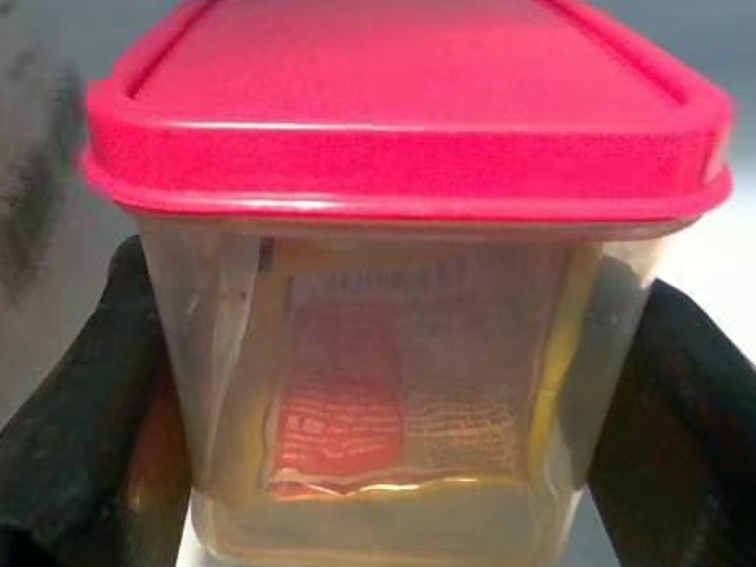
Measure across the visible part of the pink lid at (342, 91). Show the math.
Real size: about 5.8 cm
Endpoints: (91, 87), (727, 99)
Apparent size = sqrt((727 - 91)^2 + (99 - 87)^2) = 636 px
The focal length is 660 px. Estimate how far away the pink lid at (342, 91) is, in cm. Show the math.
Depth = focal length * real size / apparent size = 660 * 5.8 / 636 = 6.0 cm
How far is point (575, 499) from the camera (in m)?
0.084
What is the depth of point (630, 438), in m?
0.072
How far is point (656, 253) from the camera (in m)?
0.062
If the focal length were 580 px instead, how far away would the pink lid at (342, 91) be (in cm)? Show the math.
Depth = focal length * real size / apparent size = 580 * 5.8 / 636 = 5.3 cm
